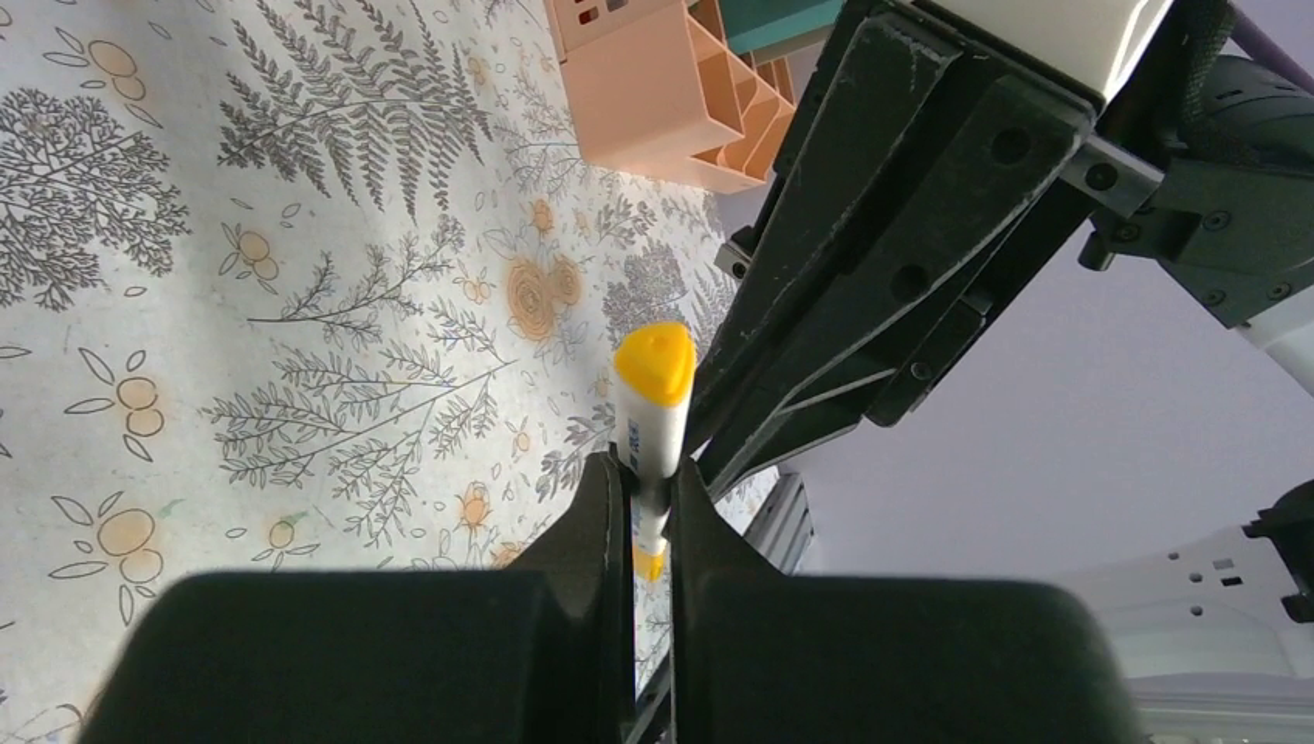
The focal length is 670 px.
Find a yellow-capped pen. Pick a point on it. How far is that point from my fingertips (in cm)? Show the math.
Where the fingertips would meet: pixel (650, 463), depth ≈ 14.9 cm
Yellow-capped pen: pixel (654, 355), depth ≈ 10.7 cm
Forward = object depth - fingertip depth = 10.7 - 14.9 = -4.2 cm
Right of the fingertips ≈ 0.1 cm
Down from the fingertips ≈ -2.2 cm
Straight-line distance = sqrt(forward^2 + right^2 + down^2) = sqrt((-4.2)^2 + 0.1^2 + (-2.2)^2) = 4.7 cm
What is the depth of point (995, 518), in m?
0.731
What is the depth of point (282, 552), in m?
0.209
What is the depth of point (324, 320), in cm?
23.7
